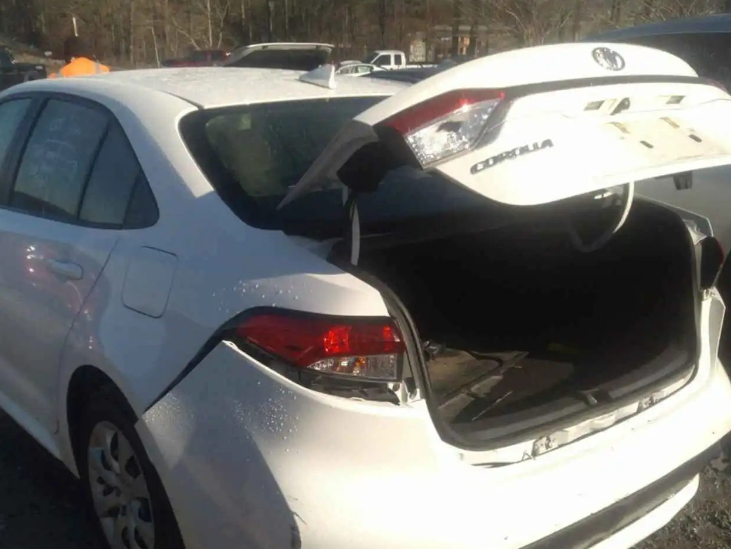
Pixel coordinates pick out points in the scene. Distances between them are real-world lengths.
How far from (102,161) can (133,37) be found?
1882 inches

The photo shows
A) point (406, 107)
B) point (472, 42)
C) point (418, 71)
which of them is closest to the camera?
point (406, 107)

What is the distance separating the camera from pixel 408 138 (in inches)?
78.8

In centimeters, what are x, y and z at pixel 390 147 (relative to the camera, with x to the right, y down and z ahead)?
(5, -29, 208)

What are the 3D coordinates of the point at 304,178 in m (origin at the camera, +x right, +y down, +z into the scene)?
(-0.16, -0.25, 2.34)

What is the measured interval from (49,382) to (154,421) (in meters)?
0.88

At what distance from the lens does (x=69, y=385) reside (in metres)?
2.96

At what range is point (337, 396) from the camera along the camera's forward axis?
7.07ft

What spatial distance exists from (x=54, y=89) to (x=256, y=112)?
1.03 m

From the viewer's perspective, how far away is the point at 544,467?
238 centimetres

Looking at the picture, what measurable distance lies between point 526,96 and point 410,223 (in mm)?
649

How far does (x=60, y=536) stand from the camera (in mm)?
3298

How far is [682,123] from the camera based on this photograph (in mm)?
2498

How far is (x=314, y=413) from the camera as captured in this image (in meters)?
2.13

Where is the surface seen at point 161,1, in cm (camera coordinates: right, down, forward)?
(-1129, -1504, 4939)

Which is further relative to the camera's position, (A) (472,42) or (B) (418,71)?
(A) (472,42)

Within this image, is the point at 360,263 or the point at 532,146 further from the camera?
the point at 360,263

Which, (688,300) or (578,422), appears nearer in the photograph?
(578,422)

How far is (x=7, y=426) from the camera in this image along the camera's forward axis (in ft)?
14.0

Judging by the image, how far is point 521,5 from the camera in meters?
32.2

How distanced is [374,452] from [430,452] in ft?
0.48

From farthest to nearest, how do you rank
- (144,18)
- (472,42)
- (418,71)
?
(144,18) → (472,42) → (418,71)

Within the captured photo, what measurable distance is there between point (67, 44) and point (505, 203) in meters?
7.80
